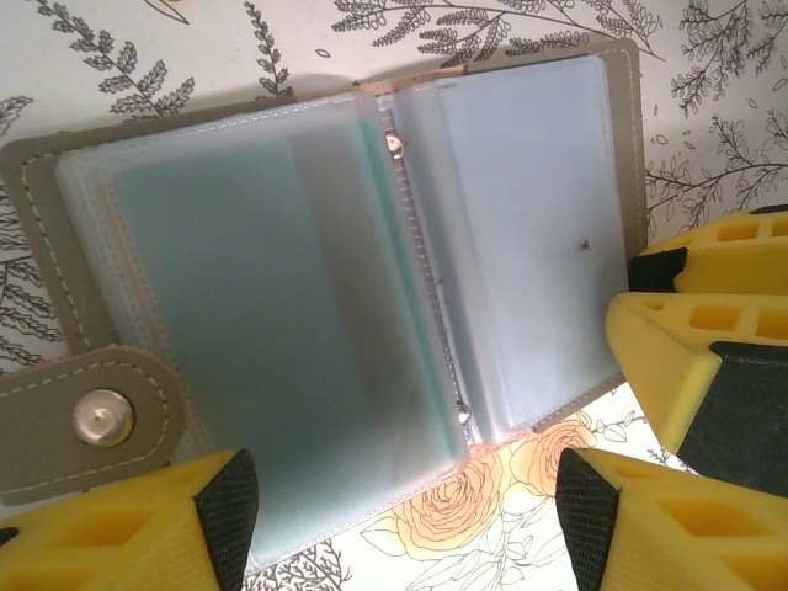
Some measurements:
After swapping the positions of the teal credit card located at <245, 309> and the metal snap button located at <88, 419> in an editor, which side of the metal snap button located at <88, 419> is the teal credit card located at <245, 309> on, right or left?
left
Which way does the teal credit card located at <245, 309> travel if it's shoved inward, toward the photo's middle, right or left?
right
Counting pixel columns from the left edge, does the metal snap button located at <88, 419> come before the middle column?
yes
